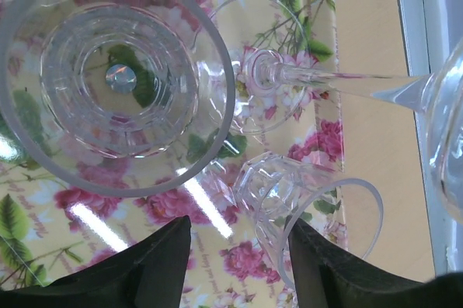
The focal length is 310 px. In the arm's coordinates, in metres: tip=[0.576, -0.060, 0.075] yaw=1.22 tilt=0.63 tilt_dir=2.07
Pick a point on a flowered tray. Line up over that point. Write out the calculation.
Flowered tray: pixel (59, 228)
Where the gripper would land: (207, 188)
Offset right in the image ≈ -0.083 m
Offset up in the image ≈ -0.008 m
Image right, in the arm's axes = (cos(yaw), sin(yaw)) = (cos(1.22), sin(1.22)) = (0.344, 0.939)
Image up, in the arm's axes = (-sin(yaw), cos(yaw)) = (-0.939, 0.344)
Move = offset right × image right + offset up × image up = -0.083 × (0.344, 0.939) + (-0.008) × (-0.939, 0.344) = (-0.021, -0.081) m
New position = tip + move = (0.576, -0.060) + (-0.021, -0.081) = (0.555, -0.141) m
Length of the move = √((-0.021)² + (-0.081)²) = 0.084 m
Lined up already (within 0.02 m)? 0.084 ≥ 0.02, so no
